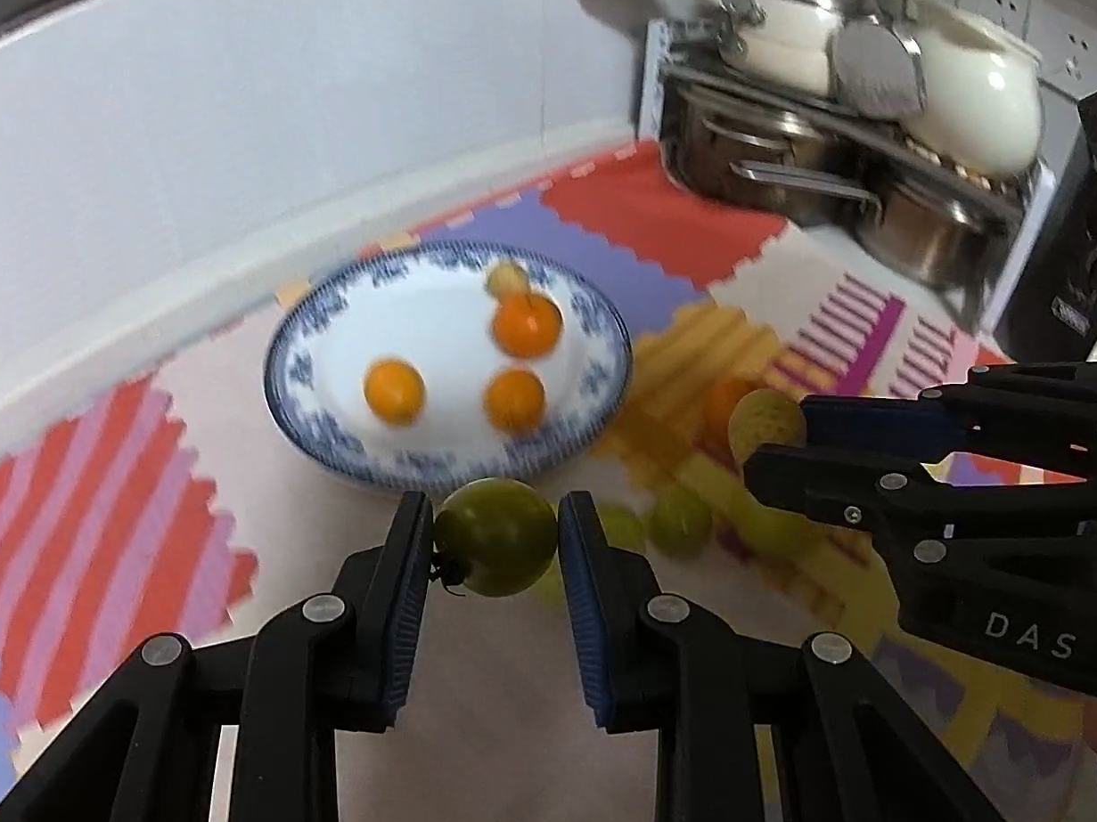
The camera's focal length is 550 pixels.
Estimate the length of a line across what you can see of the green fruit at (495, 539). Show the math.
Actual span ~ 2.7 cm
Edge pixels: (495, 478), (495, 598)
Apparent span = 598 - 478 = 120 px
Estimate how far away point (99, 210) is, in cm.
25.9
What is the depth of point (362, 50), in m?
0.322
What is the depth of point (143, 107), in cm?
24.6
